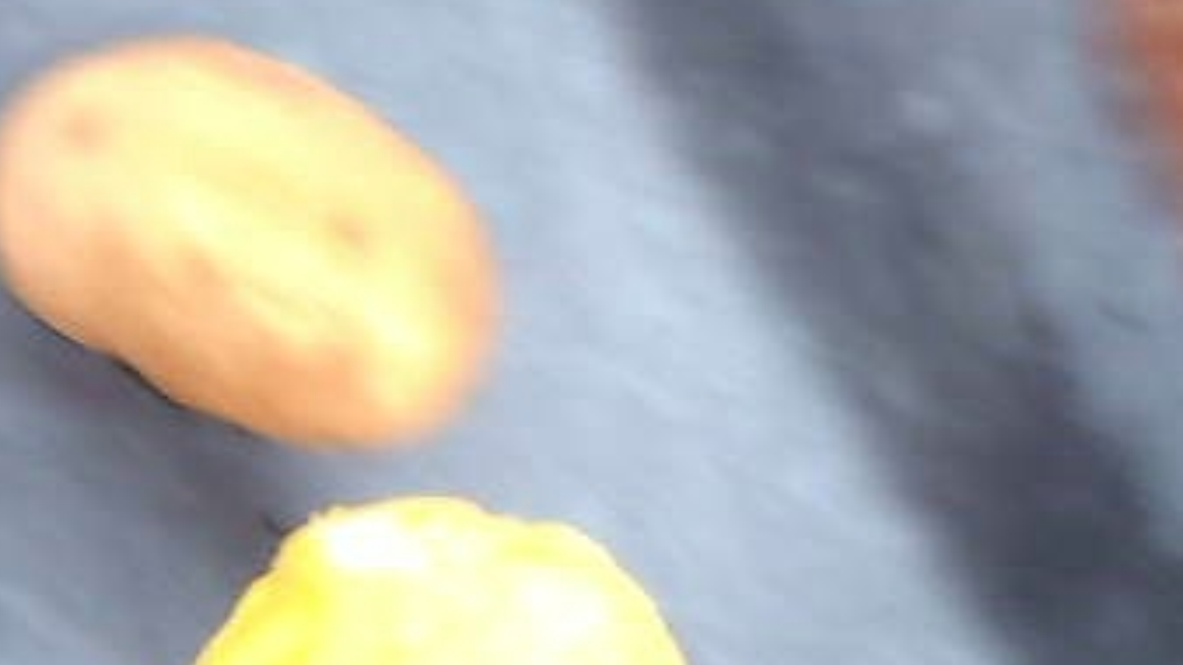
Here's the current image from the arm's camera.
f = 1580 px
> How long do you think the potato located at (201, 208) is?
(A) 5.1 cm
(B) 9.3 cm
B
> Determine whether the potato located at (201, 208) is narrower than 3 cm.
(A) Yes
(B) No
B
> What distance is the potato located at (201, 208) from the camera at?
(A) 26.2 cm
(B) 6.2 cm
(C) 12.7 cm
A
